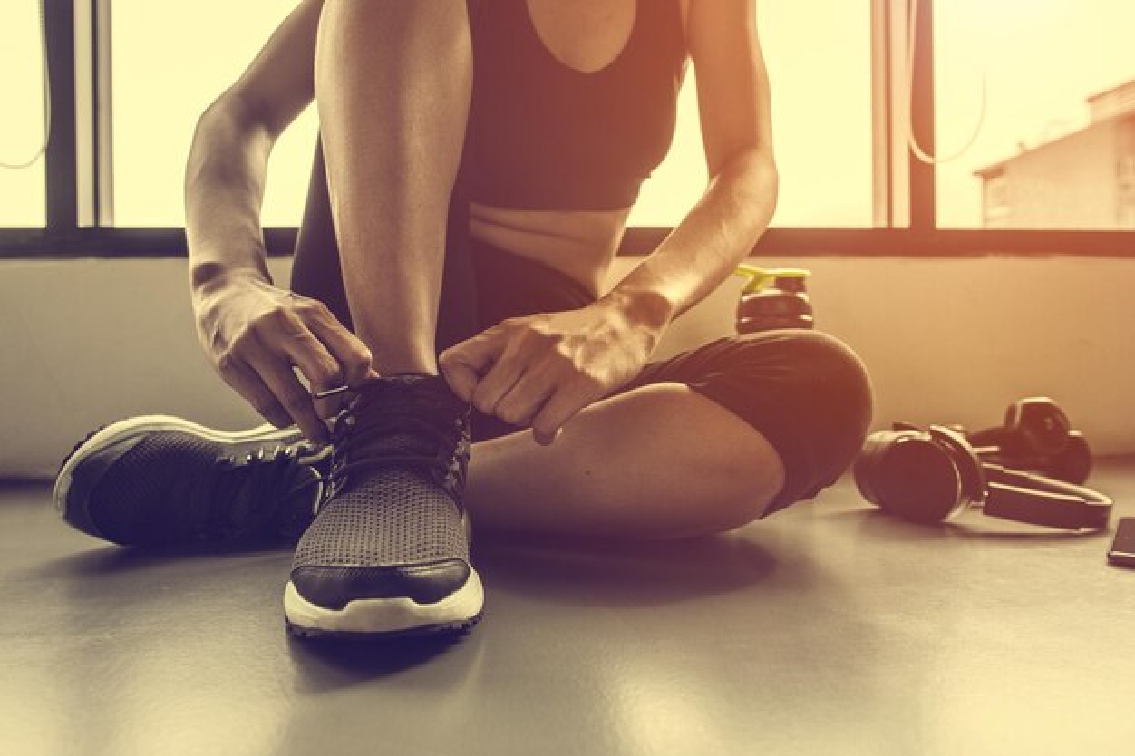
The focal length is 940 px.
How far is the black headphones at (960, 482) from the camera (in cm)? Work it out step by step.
Opposite edges: (857, 488), (1111, 499)
Actual span across the view ≈ 31.1 cm
Span in pixels = √((1111 − 857)² + (499 − 488)²) = 254 px
Depth = focal length × actual span / span in pixels = 940 × 31.1 / 254 = 115.1 cm
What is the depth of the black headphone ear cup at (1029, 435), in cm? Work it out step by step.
Opposite edges: (967, 434), (1092, 466)
Actual span across the view ≈ 20.4 cm
Span in pixels = √((1092 − 967)² + (466 − 434)²) = 129 px
Depth = focal length × actual span / span in pixels = 940 × 20.4 / 129 = 148.7 cm
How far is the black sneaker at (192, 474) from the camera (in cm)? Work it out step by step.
Opposite edges: (55, 481), (324, 481)
Actual span across the view ≈ 27.7 cm
Span in pixels = 324 − 55 = 269 px
Depth = focal length × actual span / span in pixels = 940 × 27.7 / 269 = 96.8 cm
